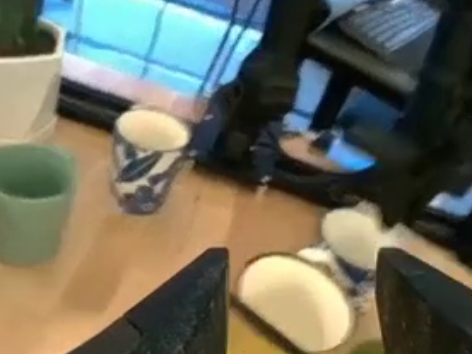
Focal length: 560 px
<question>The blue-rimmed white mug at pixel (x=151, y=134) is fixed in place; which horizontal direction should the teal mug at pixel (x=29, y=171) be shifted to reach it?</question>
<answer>right</answer>
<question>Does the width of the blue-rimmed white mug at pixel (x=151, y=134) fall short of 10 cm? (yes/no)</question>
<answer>yes</answer>
